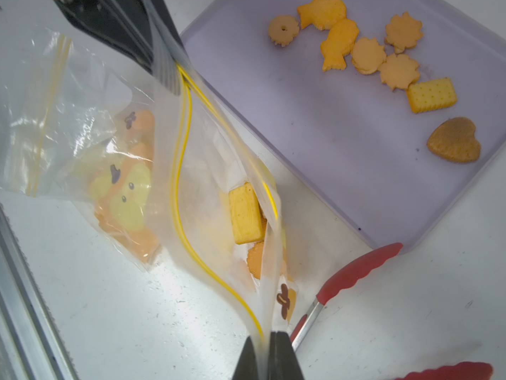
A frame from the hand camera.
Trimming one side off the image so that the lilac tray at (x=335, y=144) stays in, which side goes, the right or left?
Left
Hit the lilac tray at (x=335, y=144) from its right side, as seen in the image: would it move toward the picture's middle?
Yes
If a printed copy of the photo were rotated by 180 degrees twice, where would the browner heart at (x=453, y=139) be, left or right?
Right
